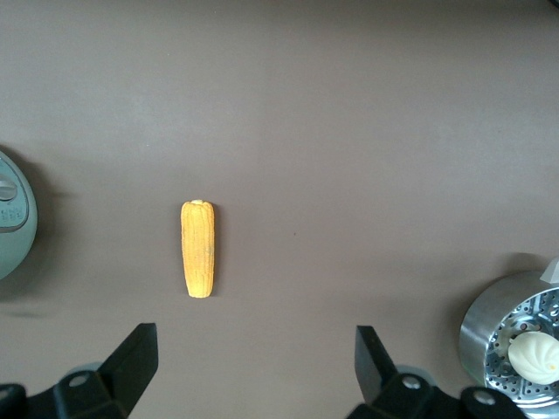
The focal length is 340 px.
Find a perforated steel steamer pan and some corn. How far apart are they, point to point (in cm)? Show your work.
Perforated steel steamer pan: pixel (519, 305), depth ≈ 47.9 cm
Corn: pixel (196, 213), depth ≈ 51.4 cm
Offset in the image plane ≈ 48.7 cm
Depth offset = 51.4 - 47.9 = 3.5 cm
Total distance = √(offset in the image plane² + depth offset²) = √(48.7² + 3.5²) = 48.8 cm
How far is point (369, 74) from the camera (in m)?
0.523
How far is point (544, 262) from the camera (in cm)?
54.5
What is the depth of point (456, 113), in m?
0.524
